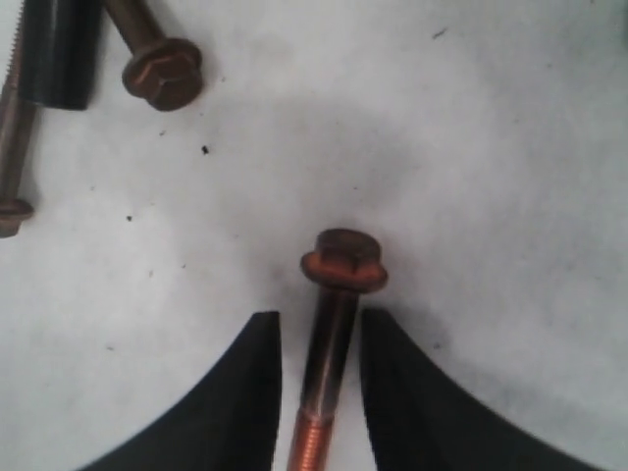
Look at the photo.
Find the distance between the spot at (25, 257) and the spot at (132, 392). Give it in m. Tell me briefly. Answer: roughly 0.058 metres
Find the depth of the spot at (595, 310). Give it in m. Tell me briefly. Answer: It's 0.110 metres away.
Judge whether the spot at (549, 104) lies more than 0.23 metres away from the camera. Return a boolean. Answer: false
Compare the spot at (70, 409) with the spot at (536, 296): which one is closer to the camera? Tell me briefly. Answer: It's the spot at (536, 296).
The spot at (111, 171) — depth in m? Tell me briefly. Answer: Approximately 0.147 metres.
What's the 3D distance the spot at (549, 104) to the spot at (595, 310) in m? Tell me briefly. Answer: About 0.047 metres.
